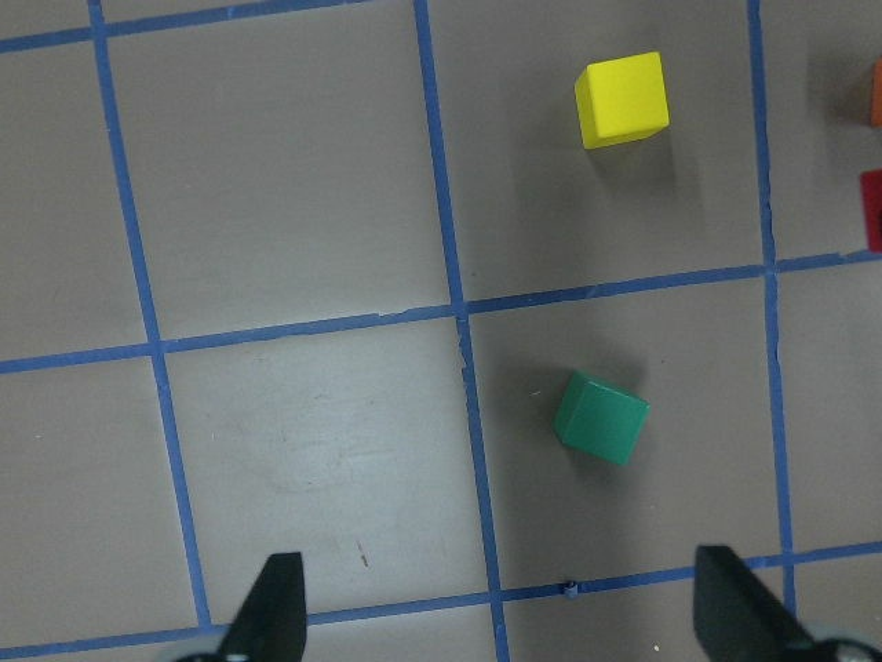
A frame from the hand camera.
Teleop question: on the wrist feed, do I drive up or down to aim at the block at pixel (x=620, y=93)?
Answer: up
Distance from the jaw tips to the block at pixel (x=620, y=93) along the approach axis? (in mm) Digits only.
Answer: 292
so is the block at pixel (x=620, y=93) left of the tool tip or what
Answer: no
